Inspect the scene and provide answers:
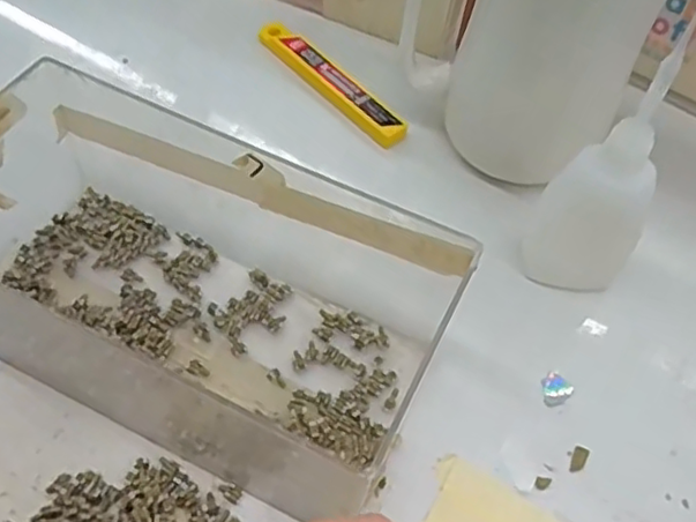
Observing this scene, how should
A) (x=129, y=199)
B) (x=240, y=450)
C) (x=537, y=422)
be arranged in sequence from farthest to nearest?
(x=129, y=199) > (x=537, y=422) > (x=240, y=450)

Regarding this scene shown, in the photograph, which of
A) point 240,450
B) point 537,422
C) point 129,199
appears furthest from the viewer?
point 129,199

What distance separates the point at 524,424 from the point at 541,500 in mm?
29

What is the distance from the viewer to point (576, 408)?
0.28 m

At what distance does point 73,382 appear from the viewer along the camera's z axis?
253 millimetres

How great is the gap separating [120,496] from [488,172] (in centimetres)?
21.2

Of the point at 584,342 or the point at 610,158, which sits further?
the point at 584,342

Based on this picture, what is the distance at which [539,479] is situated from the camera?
0.865 ft

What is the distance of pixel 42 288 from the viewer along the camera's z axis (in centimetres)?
28.8

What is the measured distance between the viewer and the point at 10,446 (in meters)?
0.26

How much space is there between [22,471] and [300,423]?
0.319ft

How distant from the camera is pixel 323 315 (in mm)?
290

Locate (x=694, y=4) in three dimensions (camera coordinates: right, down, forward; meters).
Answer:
(0.168, -0.125, 0.353)

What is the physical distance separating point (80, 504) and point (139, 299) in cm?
8.1

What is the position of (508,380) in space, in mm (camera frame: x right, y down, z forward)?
(64, 47, 288)

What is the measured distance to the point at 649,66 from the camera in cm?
38.6

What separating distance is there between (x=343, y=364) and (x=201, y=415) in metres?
0.06

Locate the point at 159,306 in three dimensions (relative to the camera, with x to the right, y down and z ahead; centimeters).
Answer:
(-7.5, 1.8, 28.8)

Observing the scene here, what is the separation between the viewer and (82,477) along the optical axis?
0.818 feet

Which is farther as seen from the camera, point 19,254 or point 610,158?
point 19,254

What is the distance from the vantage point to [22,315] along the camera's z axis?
270mm

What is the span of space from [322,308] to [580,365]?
0.348 ft

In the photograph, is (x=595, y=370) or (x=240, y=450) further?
(x=595, y=370)
